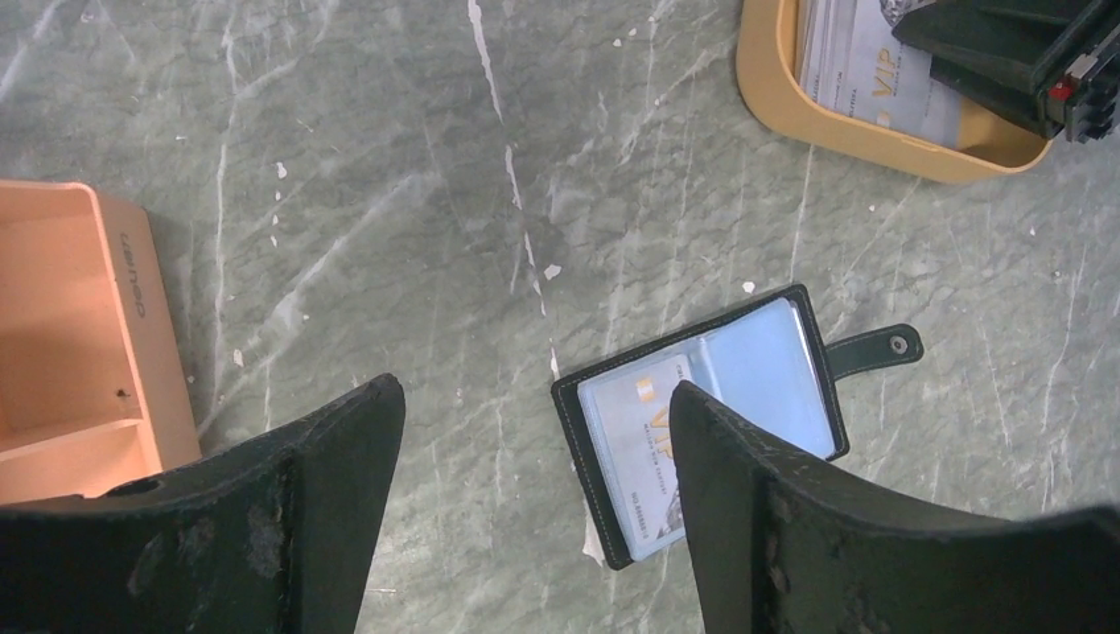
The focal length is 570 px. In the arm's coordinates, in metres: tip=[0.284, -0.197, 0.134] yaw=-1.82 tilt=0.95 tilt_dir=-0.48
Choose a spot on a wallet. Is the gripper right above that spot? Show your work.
Wallet: at (752, 355)
Going straight down, the gripper lands at: (464, 362)
Offset right in the picture ≈ 0.150 m
Offset up in the picture ≈ 0.003 m
Picture right, in the arm's axes = (cos(yaw), sin(yaw)) = (cos(-1.82), sin(-1.82)) = (-0.247, -0.969)
Picture up, in the arm's axes = (-sin(yaw), cos(yaw)) = (0.969, -0.247)
Move = offset right × picture right + offset up × picture up = 0.150 × (-0.247, -0.969) + 0.003 × (0.969, -0.247) = (-0.034, -0.146) m
New position = tip + move = (0.284, -0.197) + (-0.034, -0.146) = (0.250, -0.343) m
Length of the move = √((-0.034)² + (-0.146)²) = 0.150 m
Lined up (within 0.02 m)? 0.150 ≥ 0.02, so no
